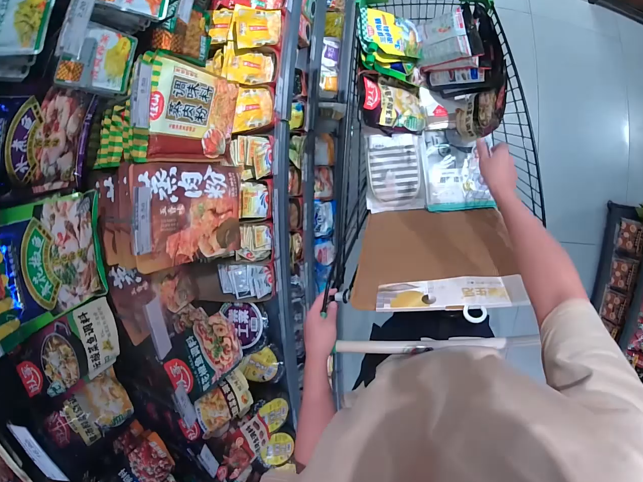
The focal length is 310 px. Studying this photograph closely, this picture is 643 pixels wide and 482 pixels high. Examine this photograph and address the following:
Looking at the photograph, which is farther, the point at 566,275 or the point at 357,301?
the point at 357,301

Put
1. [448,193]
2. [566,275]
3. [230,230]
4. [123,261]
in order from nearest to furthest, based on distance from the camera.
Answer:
[566,275] → [123,261] → [230,230] → [448,193]

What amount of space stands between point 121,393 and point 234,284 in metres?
0.483

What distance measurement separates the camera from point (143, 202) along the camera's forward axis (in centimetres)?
41.7

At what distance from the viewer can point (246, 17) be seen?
0.640 metres

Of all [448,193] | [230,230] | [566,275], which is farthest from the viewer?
[448,193]

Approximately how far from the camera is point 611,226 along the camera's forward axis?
1014mm

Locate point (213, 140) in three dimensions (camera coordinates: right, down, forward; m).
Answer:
(-0.224, -0.199, 0.579)

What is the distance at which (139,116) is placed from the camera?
373mm

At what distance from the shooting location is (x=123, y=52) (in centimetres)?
37.2

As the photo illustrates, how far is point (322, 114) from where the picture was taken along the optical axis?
47.97 inches

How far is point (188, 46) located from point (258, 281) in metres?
0.665

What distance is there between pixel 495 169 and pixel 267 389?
94.6cm

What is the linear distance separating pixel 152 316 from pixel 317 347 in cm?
31.2

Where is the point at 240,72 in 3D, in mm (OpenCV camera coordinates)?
(-235, -452, 732)

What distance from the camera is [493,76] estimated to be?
59.9 cm

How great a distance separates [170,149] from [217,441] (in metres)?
0.734

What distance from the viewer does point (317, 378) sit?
0.536 m

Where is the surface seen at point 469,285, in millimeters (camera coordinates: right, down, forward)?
(279, 86, 540)

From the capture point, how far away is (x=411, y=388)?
0.375 m

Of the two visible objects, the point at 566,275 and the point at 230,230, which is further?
the point at 230,230

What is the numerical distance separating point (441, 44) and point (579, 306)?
0.709 metres
